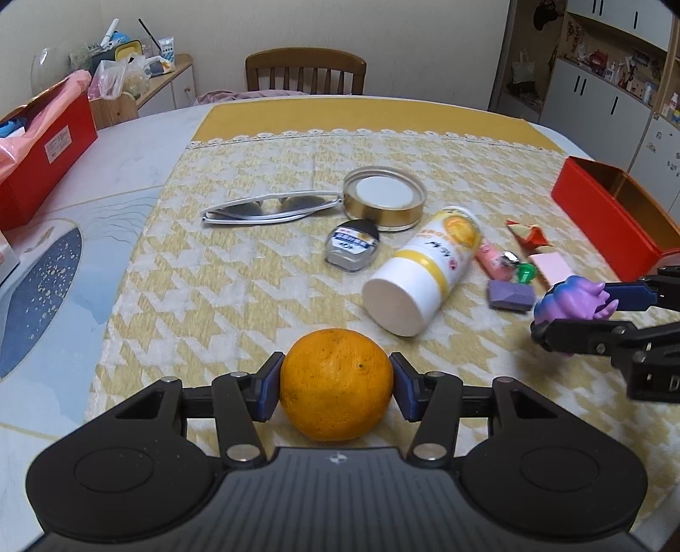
Q: Say how far the gold lid located at (384, 197) is from the purple block located at (510, 294).
A: 297 millimetres
B: 137 millimetres
A: B: 137 millimetres
Q: For this image, determine the depth of the purple block located at (510, 294).
A: 132 millimetres
B: 216 millimetres
A: B: 216 millimetres
Q: Teleop here, how wide is the tape measure located at (352, 244) so I can set the jaws?
A: 37 millimetres
B: 23 millimetres
A: A: 37 millimetres
Q: Please compare the gold lid located at (384, 197) and the tape measure located at (352, 244) and say which is nearer to the camera.
A: the gold lid
B: the tape measure
A: B: the tape measure
